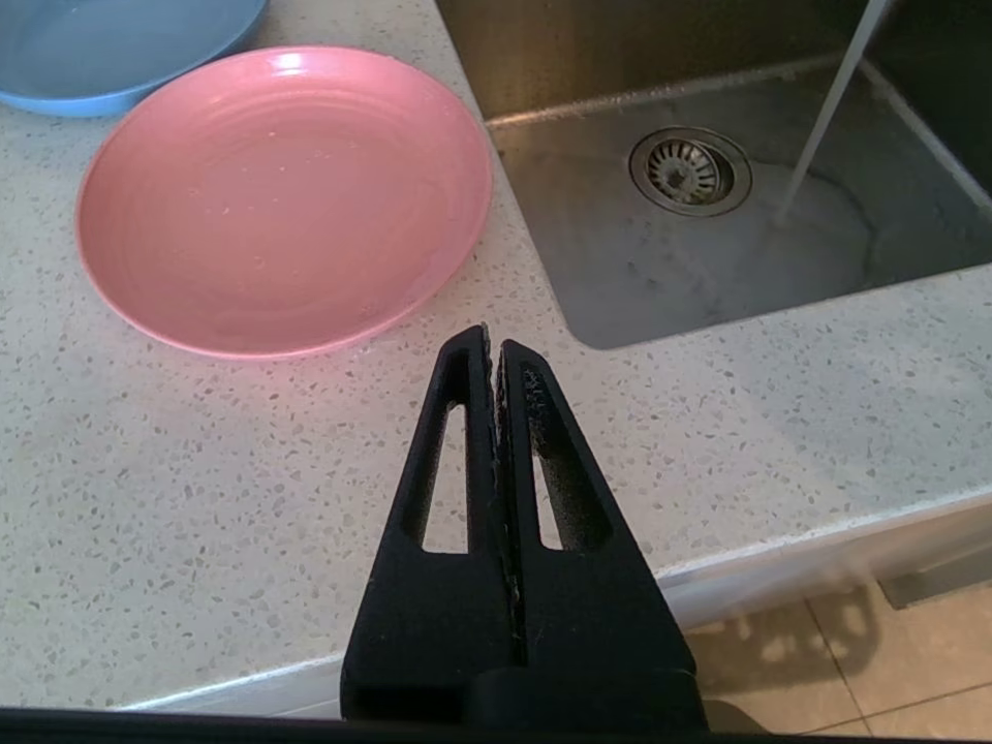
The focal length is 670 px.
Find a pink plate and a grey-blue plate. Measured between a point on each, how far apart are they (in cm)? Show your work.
Pink plate: at (288, 187), depth ~ 37.2 cm
Grey-blue plate: at (68, 58), depth ~ 43.8 cm
Offset in the image plane ~ 19.1 cm
Depth offset = 43.8 - 37.2 = 6.6 cm
Distance = sqrt(offset in the image plane**2 + depth offset**2) = sqrt(19.1**2 + 6.6**2) = 20.2 cm
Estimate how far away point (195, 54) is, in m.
0.430
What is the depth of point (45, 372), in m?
0.319
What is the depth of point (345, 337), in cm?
29.6
